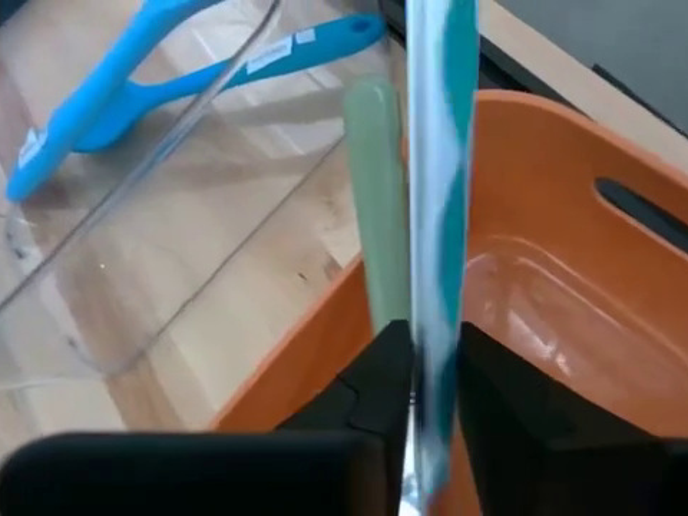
Can you tell how far the point at (258, 265) is from the camera?
(a) 232 mm (b) 148 mm
(a) 232 mm
Let me know the depth of the point at (217, 283).
(a) 163 mm (b) 238 mm
(b) 238 mm
Nearer to camera: the point at (381, 205), or the point at (224, 445)?
(a) the point at (224, 445) (b) the point at (381, 205)
(a) the point at (224, 445)
how far away is the point at (3, 406) from the camera in this shot
(a) 269 mm (b) 468 mm (c) 813 mm
(a) 269 mm
Depth-wise, which is further back, the point at (15, 134) or the point at (86, 112)?
(a) the point at (15, 134) (b) the point at (86, 112)
(a) the point at (15, 134)
